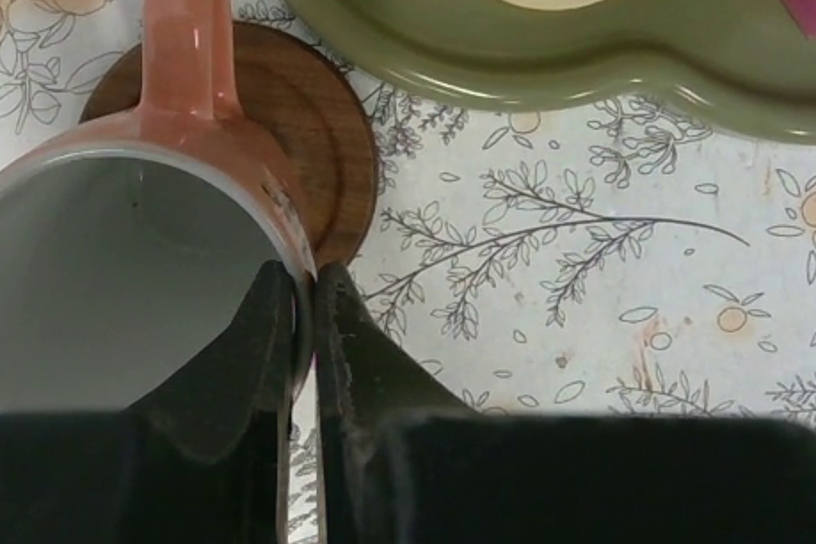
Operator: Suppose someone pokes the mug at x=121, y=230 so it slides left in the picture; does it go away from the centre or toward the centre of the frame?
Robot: away from the centre
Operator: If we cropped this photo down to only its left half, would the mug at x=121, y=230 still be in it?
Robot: yes
